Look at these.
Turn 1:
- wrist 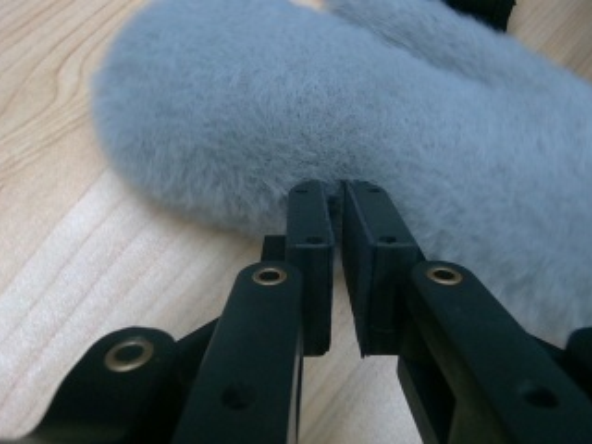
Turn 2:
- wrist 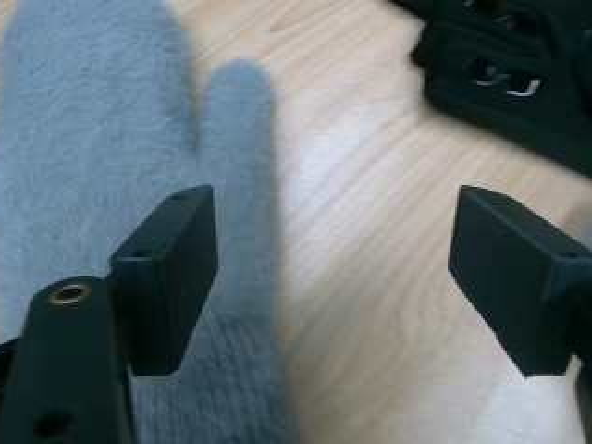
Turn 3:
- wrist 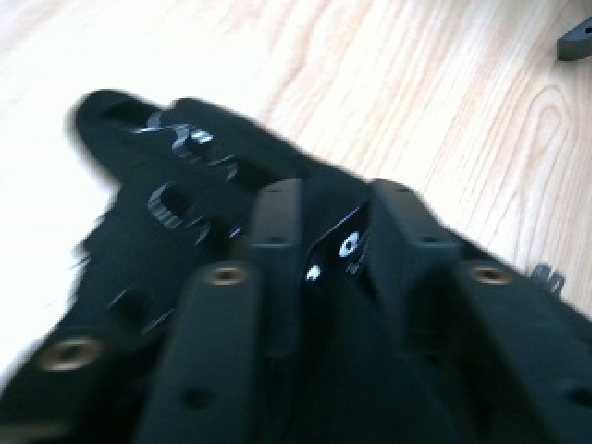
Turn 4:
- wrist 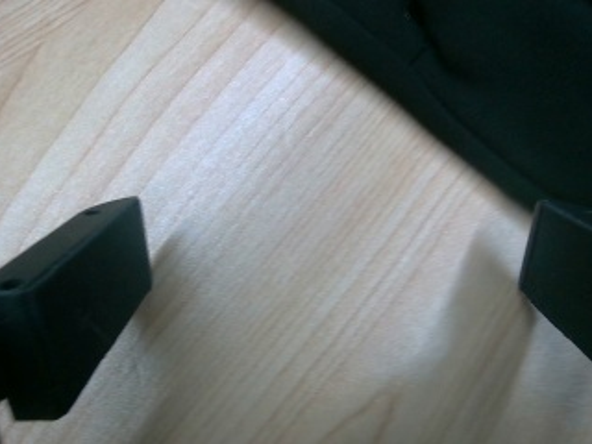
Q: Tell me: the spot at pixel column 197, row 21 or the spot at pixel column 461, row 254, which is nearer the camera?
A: spot at pixel column 461, row 254
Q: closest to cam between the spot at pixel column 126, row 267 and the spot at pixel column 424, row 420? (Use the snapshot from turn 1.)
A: spot at pixel column 424, row 420
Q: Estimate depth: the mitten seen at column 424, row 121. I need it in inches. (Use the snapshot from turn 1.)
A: 5.0
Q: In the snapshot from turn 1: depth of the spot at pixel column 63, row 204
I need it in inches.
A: 5.1
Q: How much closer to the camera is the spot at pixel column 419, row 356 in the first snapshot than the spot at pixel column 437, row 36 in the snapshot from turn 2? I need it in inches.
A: 3.8
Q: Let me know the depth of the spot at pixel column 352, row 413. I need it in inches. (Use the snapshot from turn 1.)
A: 4.4
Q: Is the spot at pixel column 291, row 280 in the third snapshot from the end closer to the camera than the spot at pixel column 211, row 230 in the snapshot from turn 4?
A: Nope.
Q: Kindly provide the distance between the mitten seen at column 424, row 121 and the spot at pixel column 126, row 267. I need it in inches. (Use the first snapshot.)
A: 4.1
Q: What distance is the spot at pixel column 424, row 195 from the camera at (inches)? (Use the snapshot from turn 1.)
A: 4.4
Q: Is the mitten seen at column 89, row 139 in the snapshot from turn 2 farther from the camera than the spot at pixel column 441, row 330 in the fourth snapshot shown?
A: Yep.
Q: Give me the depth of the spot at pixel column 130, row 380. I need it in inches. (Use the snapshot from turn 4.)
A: 3.7
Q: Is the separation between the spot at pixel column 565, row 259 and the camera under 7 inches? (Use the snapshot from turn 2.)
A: Yep.
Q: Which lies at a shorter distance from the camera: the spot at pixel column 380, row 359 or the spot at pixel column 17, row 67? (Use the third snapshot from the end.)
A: spot at pixel column 380, row 359
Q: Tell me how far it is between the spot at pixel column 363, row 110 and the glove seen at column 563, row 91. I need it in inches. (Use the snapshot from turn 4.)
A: 2.0
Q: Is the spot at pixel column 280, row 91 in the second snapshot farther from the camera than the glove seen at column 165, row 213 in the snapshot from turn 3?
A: Yep.
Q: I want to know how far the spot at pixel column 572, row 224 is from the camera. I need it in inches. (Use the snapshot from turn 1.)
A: 4.7
